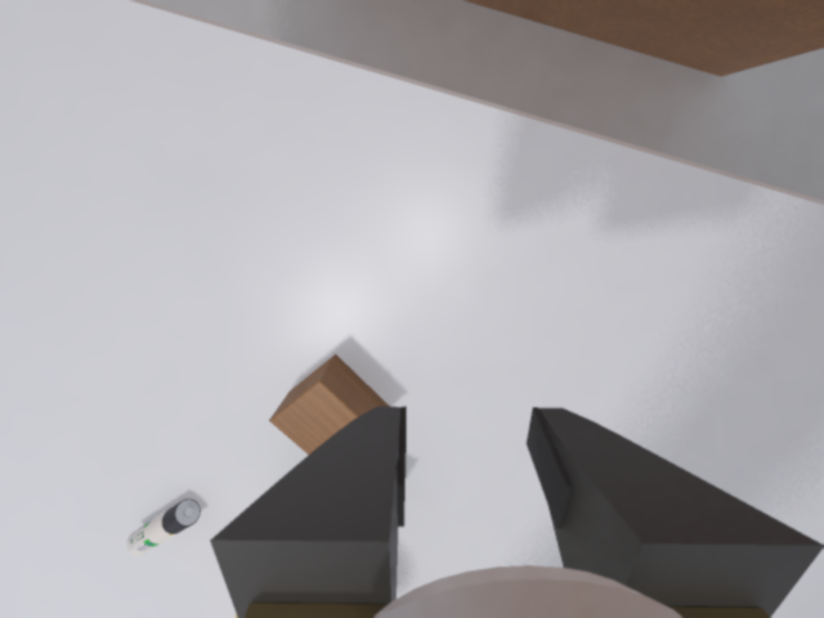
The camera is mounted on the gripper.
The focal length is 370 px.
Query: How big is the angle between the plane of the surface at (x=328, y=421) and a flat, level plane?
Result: 0°.
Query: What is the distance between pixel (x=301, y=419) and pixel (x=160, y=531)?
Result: 0.19 meters.
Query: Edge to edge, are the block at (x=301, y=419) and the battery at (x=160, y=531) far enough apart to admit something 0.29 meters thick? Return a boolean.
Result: False
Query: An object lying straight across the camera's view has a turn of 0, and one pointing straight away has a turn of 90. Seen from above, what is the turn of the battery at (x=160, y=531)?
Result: 38°.
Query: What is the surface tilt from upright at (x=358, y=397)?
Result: 0°.
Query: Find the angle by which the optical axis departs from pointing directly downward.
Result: 24°.
